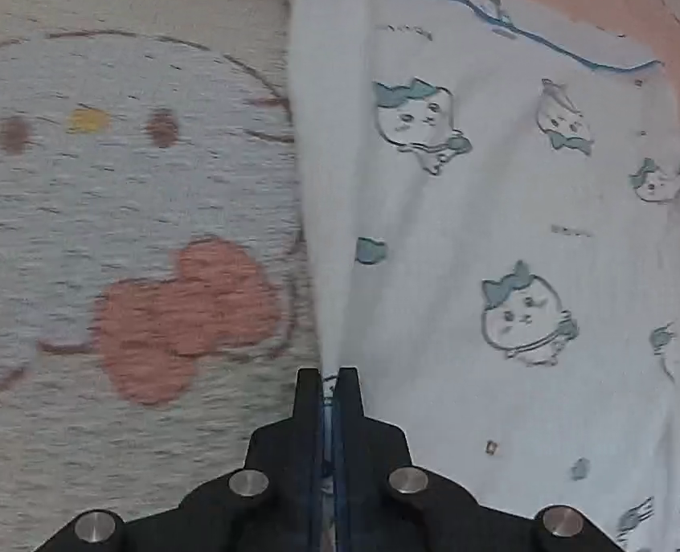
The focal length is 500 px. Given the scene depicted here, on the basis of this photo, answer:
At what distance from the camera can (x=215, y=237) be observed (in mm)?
132

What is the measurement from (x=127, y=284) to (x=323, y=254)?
0.189ft

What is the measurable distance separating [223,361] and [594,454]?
6.07 inches

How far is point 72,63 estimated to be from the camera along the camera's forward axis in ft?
0.408

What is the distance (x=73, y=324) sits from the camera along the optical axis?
0.109 metres

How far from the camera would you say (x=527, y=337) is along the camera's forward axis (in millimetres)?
177

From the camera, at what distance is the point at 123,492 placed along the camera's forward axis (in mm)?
104

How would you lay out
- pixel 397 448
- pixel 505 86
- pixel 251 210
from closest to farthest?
pixel 397 448 → pixel 251 210 → pixel 505 86

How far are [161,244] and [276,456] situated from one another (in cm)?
6.4

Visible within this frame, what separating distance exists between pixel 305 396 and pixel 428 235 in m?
0.077

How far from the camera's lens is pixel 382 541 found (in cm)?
7.5

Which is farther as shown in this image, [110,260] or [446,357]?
[446,357]

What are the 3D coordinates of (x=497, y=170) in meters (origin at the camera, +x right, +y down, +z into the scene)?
(0.064, -0.042, 0.192)

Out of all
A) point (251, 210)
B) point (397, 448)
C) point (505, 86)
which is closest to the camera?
point (397, 448)

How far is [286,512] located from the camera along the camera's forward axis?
0.080 meters

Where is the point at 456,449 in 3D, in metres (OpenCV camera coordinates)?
(0.038, 0.057, 0.153)

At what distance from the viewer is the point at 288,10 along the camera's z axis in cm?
16.5

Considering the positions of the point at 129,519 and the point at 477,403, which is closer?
the point at 129,519

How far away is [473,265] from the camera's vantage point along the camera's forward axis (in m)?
0.173

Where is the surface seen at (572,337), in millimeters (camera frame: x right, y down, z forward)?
(96, 26, 188)

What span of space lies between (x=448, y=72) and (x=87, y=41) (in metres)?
0.144

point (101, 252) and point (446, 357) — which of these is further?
point (446, 357)

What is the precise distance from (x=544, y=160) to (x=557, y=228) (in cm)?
3.4
